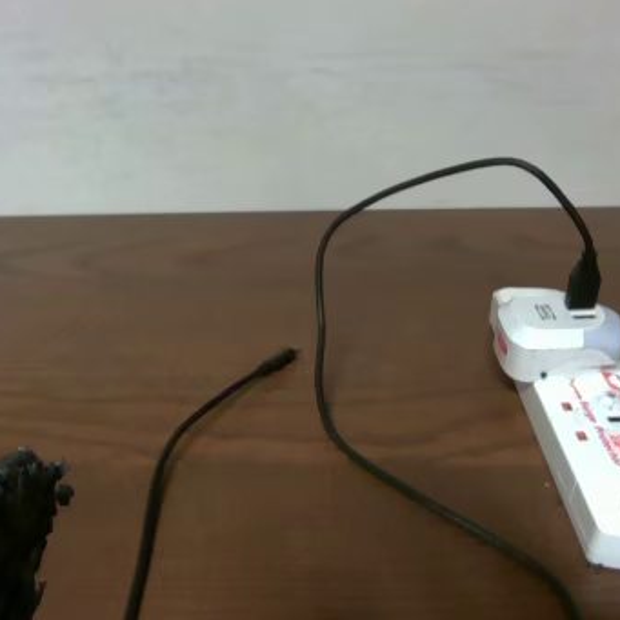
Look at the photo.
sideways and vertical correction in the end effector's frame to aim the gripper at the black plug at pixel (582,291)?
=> It's 14.3 centimetres right and 7.1 centimetres down in the gripper's frame.
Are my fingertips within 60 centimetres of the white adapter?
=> Yes.
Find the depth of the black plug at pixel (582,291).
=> 34.0 centimetres from the camera.
